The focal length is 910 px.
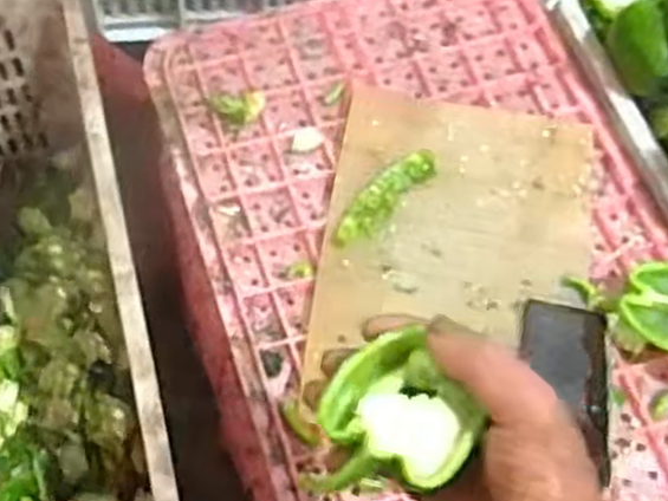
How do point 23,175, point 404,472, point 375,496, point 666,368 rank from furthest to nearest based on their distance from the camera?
point 23,175 → point 666,368 → point 375,496 → point 404,472

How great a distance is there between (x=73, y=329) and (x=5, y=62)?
0.855 feet

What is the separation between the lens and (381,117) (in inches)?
29.62

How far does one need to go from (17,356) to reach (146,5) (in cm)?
36.8

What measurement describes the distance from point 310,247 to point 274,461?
0.560 ft

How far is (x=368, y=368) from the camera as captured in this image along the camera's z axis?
0.45 meters

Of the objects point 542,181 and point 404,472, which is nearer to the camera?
point 404,472

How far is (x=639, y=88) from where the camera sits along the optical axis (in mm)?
770

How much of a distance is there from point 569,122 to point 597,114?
0.02 metres

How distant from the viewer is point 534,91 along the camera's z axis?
0.80 m

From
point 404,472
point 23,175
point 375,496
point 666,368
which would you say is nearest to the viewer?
point 404,472

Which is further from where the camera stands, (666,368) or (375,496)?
(666,368)

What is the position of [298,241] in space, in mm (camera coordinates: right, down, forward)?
(-29, -7, 713)

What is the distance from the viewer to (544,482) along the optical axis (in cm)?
39.8

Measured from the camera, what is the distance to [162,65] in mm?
766

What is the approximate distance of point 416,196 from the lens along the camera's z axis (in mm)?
729

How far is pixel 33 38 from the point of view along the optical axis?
0.81 m

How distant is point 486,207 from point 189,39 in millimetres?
286

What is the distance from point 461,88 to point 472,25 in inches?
2.58

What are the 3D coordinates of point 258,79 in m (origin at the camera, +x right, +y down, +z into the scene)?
(-0.066, -0.144, 0.777)

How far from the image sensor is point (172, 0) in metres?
0.88

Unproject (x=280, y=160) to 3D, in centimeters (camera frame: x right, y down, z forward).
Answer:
(-4.5, -7.3, 74.4)

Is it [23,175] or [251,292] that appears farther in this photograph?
[23,175]
